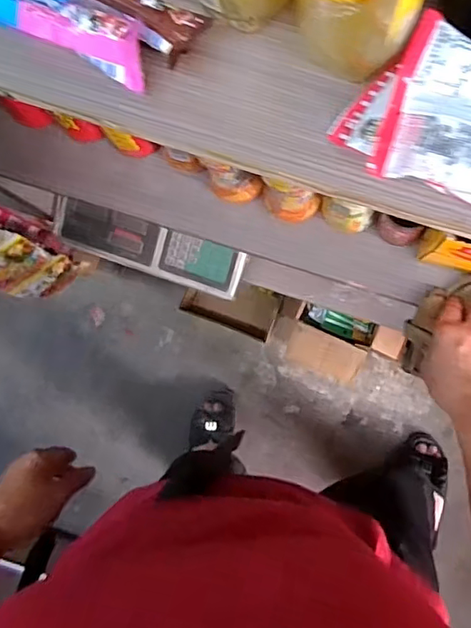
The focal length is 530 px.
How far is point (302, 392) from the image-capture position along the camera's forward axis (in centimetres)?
128.9

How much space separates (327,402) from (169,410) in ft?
1.261

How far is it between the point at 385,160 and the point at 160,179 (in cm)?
57.7

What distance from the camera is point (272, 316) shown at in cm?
115.3

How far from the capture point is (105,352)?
1.360 m

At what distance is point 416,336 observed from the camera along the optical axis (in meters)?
0.566

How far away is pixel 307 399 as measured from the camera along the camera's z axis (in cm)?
128.9

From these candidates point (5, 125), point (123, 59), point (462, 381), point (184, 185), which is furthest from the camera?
point (184, 185)

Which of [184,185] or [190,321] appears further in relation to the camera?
[190,321]

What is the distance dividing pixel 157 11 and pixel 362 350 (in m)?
0.926

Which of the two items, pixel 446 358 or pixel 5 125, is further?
pixel 5 125

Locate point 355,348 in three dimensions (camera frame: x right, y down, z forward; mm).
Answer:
(253, 67, 1124)

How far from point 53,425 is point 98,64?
3.951 feet

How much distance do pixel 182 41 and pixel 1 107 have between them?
45.9 centimetres

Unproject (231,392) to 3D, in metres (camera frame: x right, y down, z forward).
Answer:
(-0.002, 0.174, 1.322)

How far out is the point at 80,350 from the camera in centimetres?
135.3

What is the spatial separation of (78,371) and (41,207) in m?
0.575

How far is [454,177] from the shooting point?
25.2cm

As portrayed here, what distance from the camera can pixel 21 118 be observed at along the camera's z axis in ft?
2.127

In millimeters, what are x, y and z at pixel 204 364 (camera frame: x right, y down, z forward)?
(-67, 109, 1349)

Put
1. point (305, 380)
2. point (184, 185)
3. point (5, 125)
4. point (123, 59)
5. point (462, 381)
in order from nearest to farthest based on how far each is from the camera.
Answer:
point (123, 59)
point (462, 381)
point (5, 125)
point (184, 185)
point (305, 380)

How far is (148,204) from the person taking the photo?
0.813 m

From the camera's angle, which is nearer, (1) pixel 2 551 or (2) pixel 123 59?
(2) pixel 123 59
